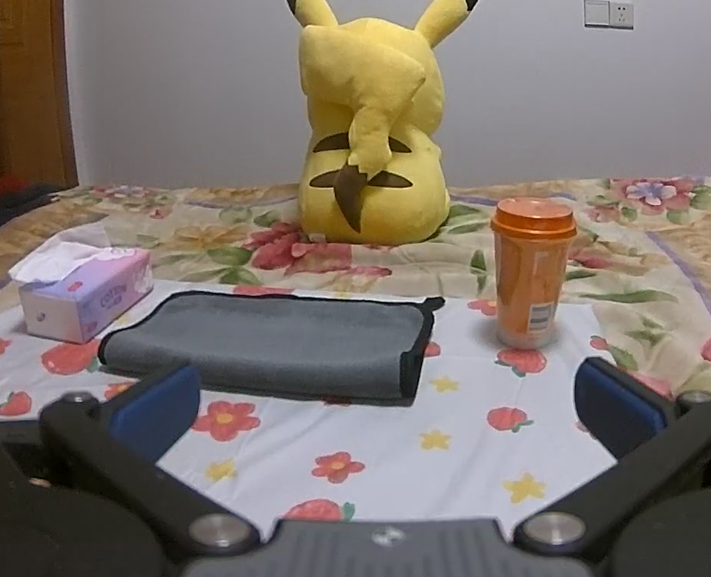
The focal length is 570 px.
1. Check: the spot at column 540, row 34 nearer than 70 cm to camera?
nope
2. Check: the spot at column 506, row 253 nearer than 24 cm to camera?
nope
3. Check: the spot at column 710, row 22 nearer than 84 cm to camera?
nope
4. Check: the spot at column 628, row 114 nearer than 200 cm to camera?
yep
